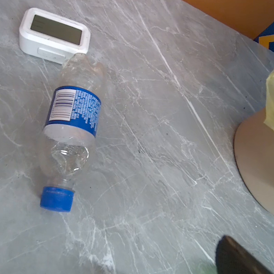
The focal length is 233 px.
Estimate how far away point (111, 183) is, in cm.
27.6
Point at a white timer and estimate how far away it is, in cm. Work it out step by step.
Position in the image: (55, 34)
Edge pixels: (20, 27), (87, 48)
Size in the image = √((87 - 20)² + (48 - 27)²) = 70 px
Real size ≈ 8.7 cm
Depth = focal length × real size / size in the image = 233 × 8.7 / 70 = 29.0 cm
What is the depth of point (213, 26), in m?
0.485
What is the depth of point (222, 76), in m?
0.427
